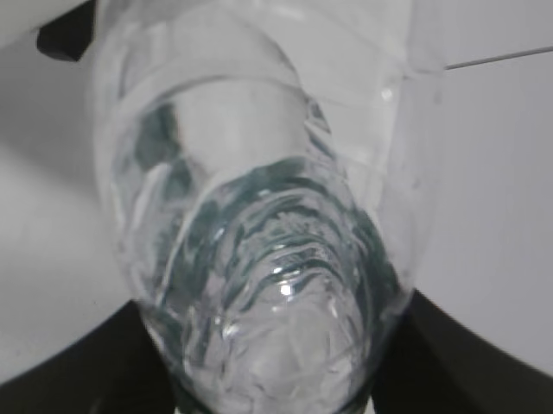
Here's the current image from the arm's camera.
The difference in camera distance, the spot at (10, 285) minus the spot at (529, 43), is -206 millimeters.
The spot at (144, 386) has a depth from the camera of 76 millimeters.
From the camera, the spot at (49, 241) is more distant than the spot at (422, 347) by 135 millimeters.
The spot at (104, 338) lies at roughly 78 millimeters from the camera.
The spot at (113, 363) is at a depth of 69 millimeters.
